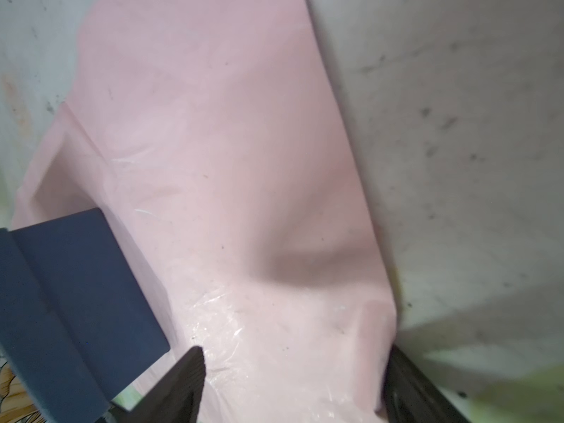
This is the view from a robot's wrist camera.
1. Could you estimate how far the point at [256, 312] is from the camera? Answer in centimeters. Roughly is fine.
13 cm, roughly.
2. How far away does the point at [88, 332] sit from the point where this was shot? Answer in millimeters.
Roughly 167 mm from the viewpoint.
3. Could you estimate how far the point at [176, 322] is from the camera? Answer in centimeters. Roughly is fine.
The depth is 18 cm.
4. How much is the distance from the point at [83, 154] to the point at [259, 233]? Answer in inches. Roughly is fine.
They're about 6 in apart.
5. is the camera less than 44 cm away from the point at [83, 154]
Yes
